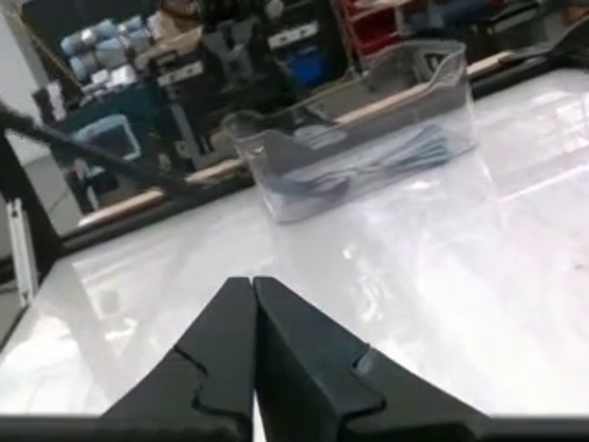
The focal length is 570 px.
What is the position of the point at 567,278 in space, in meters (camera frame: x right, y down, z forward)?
(0.169, 0.036, 0.394)

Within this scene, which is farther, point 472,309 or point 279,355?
point 472,309

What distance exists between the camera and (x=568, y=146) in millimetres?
565

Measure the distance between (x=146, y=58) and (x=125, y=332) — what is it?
245.3cm

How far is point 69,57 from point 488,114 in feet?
8.006

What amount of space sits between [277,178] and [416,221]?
0.156 meters

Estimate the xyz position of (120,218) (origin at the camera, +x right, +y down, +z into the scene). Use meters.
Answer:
(-0.257, -0.003, 0.804)

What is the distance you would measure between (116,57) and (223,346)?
286.7cm

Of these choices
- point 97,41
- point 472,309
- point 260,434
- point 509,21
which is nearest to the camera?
point 260,434

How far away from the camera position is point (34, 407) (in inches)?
17.36

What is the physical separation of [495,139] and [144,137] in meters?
2.337

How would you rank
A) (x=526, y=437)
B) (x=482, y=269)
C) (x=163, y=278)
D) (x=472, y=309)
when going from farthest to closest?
(x=163, y=278)
(x=482, y=269)
(x=472, y=309)
(x=526, y=437)

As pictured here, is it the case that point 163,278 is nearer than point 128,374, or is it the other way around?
point 128,374

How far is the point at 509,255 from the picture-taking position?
1.434ft

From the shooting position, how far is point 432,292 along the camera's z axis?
16.67 inches

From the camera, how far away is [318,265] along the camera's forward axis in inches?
20.17

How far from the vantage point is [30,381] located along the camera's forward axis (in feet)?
1.582

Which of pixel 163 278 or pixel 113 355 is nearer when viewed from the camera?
pixel 113 355

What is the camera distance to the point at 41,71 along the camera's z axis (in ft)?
15.758

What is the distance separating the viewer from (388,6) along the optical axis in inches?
120.41

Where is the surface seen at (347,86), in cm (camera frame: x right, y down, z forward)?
(5.9, -15.7, 67.5)

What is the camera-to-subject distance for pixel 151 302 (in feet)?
1.798

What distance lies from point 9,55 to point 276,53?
510.4cm
